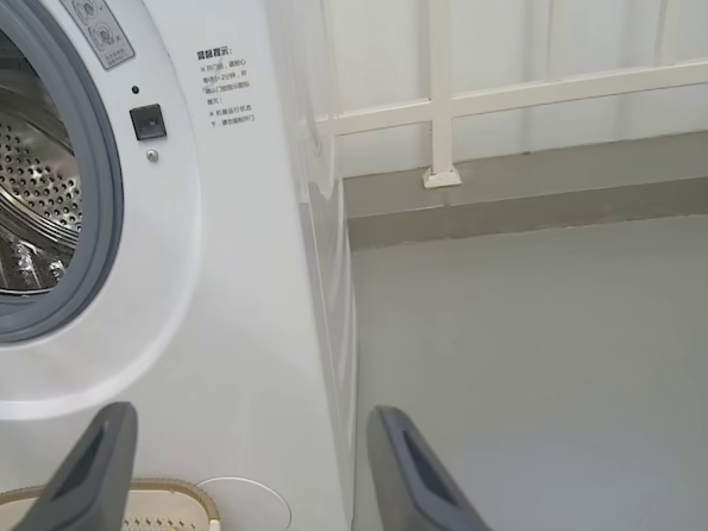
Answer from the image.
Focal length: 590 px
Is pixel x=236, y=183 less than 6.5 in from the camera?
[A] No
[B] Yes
[A] No
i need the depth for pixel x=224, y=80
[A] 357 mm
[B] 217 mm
[A] 357 mm
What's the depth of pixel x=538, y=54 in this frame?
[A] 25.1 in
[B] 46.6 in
[B] 46.6 in
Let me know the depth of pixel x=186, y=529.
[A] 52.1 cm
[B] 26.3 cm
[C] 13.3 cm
[A] 52.1 cm
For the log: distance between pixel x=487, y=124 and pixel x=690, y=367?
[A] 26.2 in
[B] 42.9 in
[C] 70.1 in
[A] 26.2 in
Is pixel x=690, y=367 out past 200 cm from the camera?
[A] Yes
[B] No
[B] No
